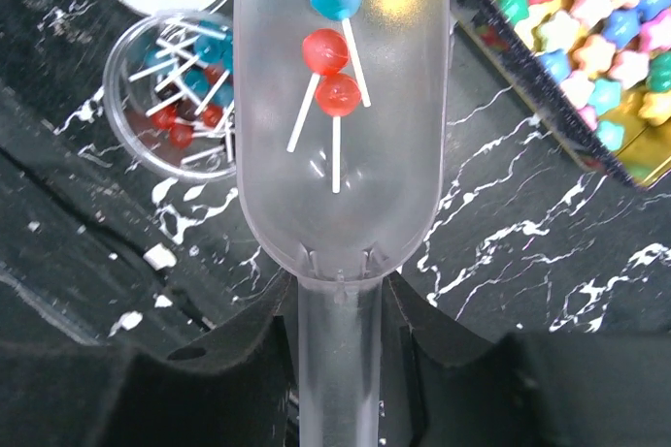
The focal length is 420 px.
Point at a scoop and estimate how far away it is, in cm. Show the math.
Position in the image: (342, 236)
Edges: (245, 214), (434, 214)
Size in the image = 434 − 245 = 189 px
True size ≈ 5.4 cm
Distance = focal length × true size / size in the image = 420 × 5.4 / 189 = 12.0 cm
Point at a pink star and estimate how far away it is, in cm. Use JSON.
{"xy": [662, 29], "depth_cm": 25.4}
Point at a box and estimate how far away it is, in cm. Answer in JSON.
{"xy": [656, 146], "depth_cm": 27.9}
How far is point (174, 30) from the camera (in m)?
0.23
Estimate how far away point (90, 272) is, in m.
0.29
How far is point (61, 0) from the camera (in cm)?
23.5
